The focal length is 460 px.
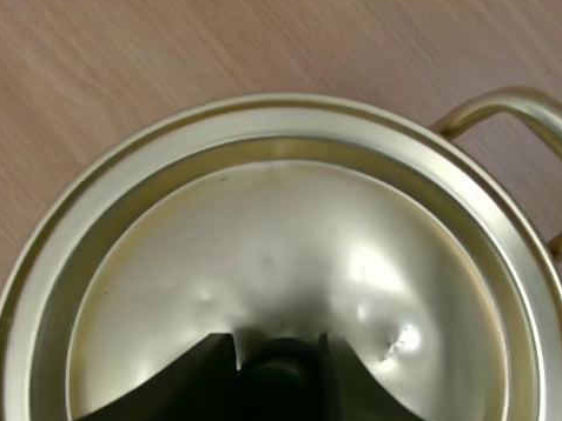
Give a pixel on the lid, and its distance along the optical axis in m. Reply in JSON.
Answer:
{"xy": [293, 249], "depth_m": 0.139}

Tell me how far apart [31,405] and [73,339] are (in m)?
0.021

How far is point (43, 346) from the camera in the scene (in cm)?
14.2

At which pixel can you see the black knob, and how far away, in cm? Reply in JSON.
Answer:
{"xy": [276, 413], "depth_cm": 11.1}

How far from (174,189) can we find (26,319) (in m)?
0.058

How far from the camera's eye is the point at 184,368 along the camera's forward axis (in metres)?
0.102

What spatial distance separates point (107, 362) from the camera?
14.4 cm

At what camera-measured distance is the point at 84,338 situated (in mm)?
146

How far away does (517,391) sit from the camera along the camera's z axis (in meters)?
0.128

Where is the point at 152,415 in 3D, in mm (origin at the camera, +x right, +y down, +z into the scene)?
(-22, 35, 78)

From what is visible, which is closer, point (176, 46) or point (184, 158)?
point (184, 158)

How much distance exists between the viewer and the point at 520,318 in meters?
0.129

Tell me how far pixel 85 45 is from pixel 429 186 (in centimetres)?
18.2

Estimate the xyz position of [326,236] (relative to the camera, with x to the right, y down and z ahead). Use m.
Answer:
(0.014, 0.008, 0.138)

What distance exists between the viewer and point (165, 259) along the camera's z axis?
0.143 metres

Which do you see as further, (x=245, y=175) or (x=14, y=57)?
(x=14, y=57)

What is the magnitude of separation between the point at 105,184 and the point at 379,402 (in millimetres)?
104

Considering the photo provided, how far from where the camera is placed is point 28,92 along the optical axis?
0.759 ft
